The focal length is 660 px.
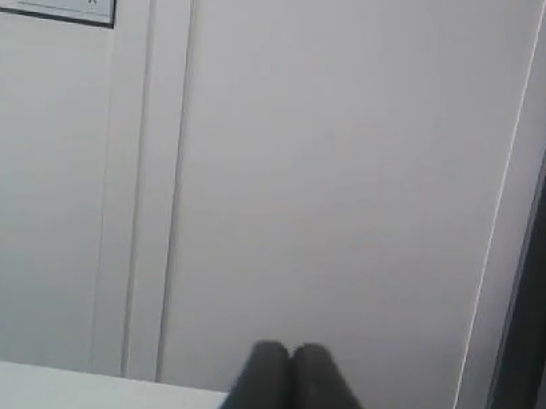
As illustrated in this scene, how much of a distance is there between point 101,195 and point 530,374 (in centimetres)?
74.2

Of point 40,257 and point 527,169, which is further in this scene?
point 40,257

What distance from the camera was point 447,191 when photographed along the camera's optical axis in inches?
39.66

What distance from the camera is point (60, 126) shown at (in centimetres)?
104.8

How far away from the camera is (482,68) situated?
0.98m

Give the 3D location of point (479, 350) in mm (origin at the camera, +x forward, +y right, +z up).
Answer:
(1054, 333, -236)

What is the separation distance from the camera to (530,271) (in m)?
1.01

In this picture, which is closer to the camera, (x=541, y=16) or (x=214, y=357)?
(x=541, y=16)

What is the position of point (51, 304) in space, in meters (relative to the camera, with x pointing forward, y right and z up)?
(1.111, -0.369, -0.166)

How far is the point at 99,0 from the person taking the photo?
3.290 ft

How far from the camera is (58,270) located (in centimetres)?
109.6

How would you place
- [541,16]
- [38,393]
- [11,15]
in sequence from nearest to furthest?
[38,393] → [541,16] → [11,15]

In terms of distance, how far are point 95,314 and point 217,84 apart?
0.43m

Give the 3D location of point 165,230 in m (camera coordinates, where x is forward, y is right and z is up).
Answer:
(1.066, -0.173, -0.042)

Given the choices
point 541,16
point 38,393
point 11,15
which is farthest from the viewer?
point 11,15

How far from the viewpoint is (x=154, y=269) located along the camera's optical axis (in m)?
1.08

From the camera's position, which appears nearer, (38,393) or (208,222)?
(38,393)

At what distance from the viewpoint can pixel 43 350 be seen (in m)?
1.13

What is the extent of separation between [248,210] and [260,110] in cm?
15.8

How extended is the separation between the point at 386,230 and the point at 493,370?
292 mm

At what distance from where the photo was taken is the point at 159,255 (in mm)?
1074

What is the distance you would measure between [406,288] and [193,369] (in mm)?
378

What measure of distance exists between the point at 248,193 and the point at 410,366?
388 millimetres
